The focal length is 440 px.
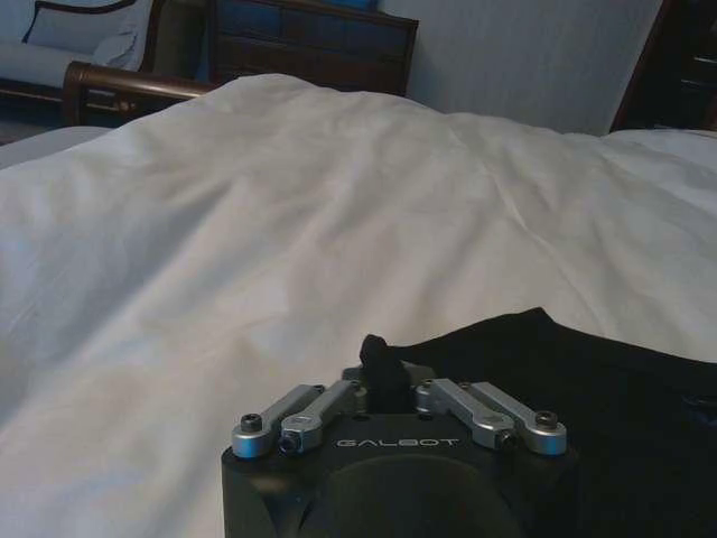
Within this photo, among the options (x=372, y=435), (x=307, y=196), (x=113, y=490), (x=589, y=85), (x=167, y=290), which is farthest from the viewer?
(x=589, y=85)

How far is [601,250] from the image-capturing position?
0.429m

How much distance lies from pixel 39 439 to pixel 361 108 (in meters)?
0.881

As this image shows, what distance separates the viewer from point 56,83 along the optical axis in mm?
2286

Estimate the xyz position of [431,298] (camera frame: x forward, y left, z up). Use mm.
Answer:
(300, -48, -16)

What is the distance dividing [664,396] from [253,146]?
49.5cm

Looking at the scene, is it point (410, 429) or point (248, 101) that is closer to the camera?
point (410, 429)

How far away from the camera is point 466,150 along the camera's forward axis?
0.689m

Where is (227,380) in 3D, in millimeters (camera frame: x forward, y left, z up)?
(218, 66, -52)

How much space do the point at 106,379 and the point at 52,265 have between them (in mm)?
82

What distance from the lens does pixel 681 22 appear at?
2.703m

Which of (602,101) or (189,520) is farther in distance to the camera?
(602,101)

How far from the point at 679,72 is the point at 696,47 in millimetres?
144

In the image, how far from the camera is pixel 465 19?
2842mm

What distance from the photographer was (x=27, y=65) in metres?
2.263

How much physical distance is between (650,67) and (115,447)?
361.8 cm

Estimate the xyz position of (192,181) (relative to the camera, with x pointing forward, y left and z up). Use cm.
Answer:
(38.7, 14.8, 8.2)

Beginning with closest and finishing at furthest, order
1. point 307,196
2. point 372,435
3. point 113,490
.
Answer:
point 372,435 < point 113,490 < point 307,196

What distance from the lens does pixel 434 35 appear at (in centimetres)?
288.2

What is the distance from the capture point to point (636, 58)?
116.32 inches

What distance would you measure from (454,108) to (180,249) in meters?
3.103

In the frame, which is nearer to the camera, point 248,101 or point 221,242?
point 221,242

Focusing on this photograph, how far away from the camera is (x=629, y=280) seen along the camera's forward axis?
1.236 feet
